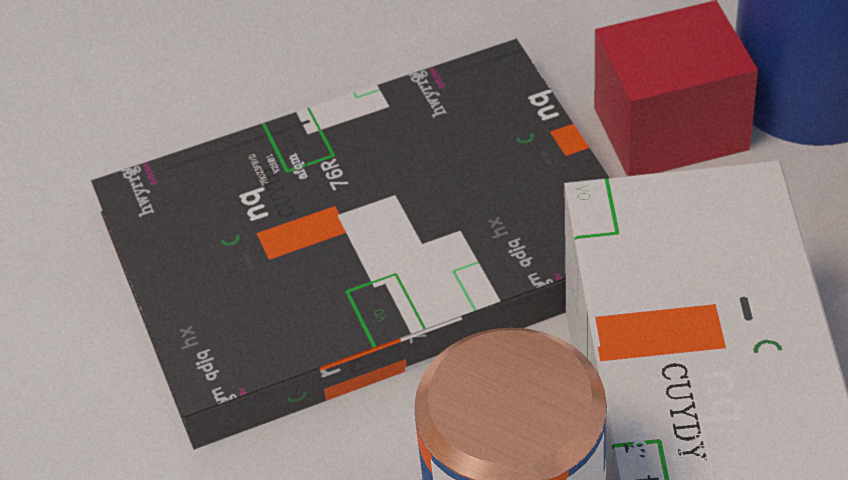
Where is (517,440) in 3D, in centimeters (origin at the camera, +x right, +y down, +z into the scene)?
(2.5, 5.4, 48.1)

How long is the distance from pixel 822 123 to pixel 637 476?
231 mm

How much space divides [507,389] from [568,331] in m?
0.183

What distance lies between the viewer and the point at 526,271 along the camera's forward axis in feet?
2.191

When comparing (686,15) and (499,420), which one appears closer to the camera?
(499,420)

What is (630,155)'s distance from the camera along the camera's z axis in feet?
2.329

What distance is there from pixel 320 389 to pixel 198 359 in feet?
0.150

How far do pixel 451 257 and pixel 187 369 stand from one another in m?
0.107

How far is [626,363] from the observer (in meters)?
0.569

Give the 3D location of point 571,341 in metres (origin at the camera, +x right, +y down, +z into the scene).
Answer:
(0.055, 0.038, 0.666)

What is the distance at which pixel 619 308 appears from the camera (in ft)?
1.916

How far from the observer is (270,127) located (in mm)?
727

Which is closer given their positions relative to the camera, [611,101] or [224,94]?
[611,101]

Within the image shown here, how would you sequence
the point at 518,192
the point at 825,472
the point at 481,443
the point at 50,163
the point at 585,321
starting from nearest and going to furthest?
the point at 481,443 < the point at 825,472 < the point at 585,321 < the point at 518,192 < the point at 50,163

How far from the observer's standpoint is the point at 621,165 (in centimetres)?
72.7

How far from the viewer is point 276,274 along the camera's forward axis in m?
0.675

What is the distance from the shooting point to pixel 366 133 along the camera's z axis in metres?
0.721

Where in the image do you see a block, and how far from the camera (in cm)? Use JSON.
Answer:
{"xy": [674, 89], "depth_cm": 68.9}
